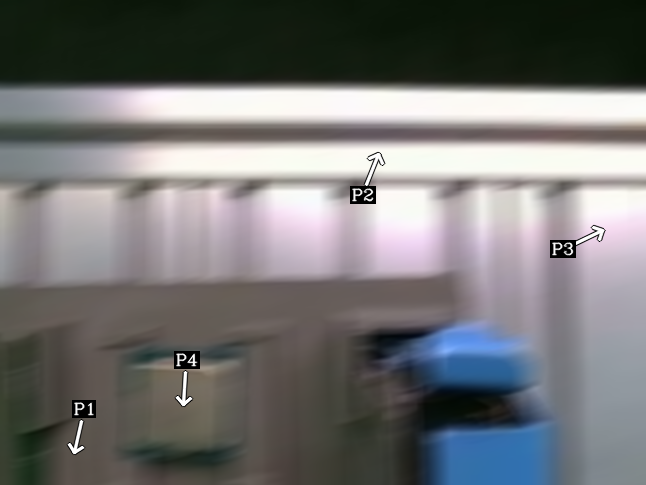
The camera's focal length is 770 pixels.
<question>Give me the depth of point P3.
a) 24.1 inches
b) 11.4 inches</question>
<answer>b</answer>
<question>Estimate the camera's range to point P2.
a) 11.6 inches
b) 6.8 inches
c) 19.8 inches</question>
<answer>a</answer>
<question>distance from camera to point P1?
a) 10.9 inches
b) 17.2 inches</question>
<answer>a</answer>
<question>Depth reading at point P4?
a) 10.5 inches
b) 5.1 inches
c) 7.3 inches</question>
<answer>a</answer>
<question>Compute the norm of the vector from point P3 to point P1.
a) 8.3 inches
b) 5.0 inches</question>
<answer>a</answer>
